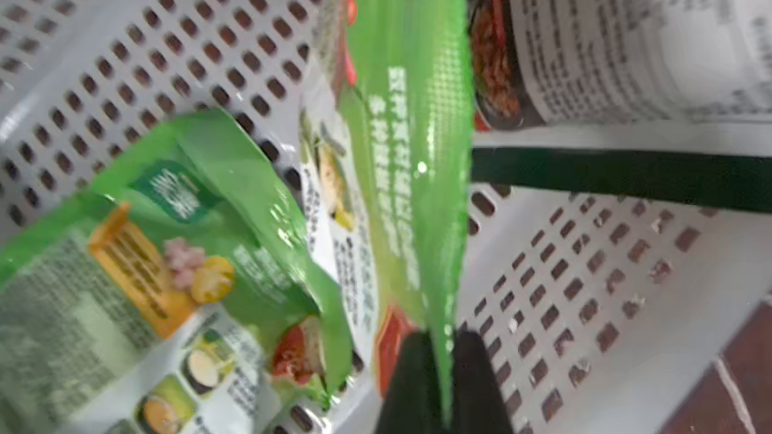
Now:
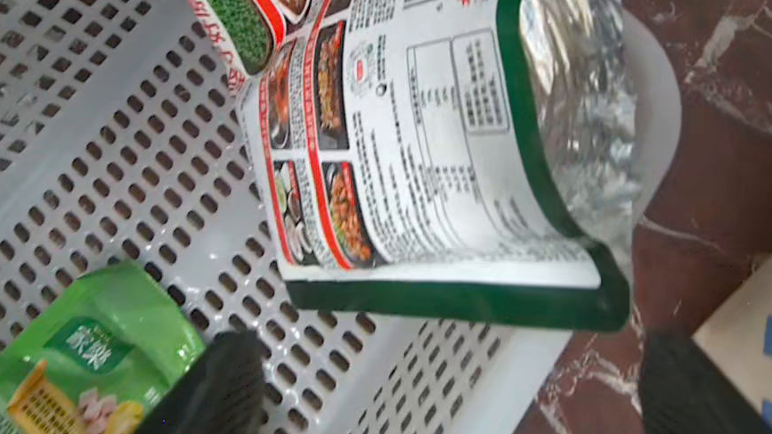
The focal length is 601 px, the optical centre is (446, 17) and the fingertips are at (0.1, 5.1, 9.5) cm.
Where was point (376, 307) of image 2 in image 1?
[515, 178]
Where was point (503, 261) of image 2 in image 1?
[726, 122]
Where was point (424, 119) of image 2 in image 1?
out of view
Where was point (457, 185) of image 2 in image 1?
[687, 1]
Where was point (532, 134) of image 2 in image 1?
out of view
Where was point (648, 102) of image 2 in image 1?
out of view
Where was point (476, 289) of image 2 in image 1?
[670, 160]
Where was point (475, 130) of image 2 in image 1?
out of view
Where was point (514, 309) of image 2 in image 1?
[735, 187]
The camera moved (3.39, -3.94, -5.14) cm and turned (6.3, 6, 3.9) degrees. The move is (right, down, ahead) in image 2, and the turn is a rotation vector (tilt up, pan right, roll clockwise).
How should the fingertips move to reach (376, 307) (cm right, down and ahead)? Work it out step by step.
Match in image 1: (515, 178)
Lens distortion: small
Corrected for the turn = (515, 178) rotated by (-6.3, -6, -3.9) degrees = (466, 247)
Shift in x = 466 - 376 = 90 px
Pixels from centre = 466 - 446 = 20 px
Depth = (focal length × move right - pixels from centre × move ahead) / shift = (601 × 3.39 - 20 × (-5.14)) / 90 = (2037.39 - (-102.8)) / 90 = 2140.19 / 90 = 23.8 cm
Right of the camera ≈ -2.8 cm
Down from the camera ≈ 10.7 cm
From the fingertips = (right, down, depth) - fingertips = (-2.8, 10.7, 23.8) - (0.1, 5.1, 9.5) = (-2.9, 5.6, 14.3) cm
If I closed now, would that point be between the fingertips? no
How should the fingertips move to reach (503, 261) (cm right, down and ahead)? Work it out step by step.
Match in image 1: (726, 122)
Lens distortion: small
Corrected for the turn = (726, 122) rotated by (-6.3, -6, -3.9) degrees = (667, 169)
Shift in x = 667 - 503 = 164 px
Pixels from centre = 667 - 446 = 221 px
Depth = (focal length × move right - pixels from centre × move ahead) / shift = (601 × 3.39 - 221 × (-5.14)) / 164 = (2037.39 - (-1135.94)) / 164 = 3173.33 / 164 = 19.3 cm
Right of the camera ≈ 1.8 cm
Down from the camera ≈ 7.3 cm
From the fingertips = (right, down, depth) - fingertips = (1.8, 7.3, 19.3) - (0.1, 5.1, 9.5) = (1.7, 2.2, 9.8) cm
If I closed now, would that point be between the fingertips? no
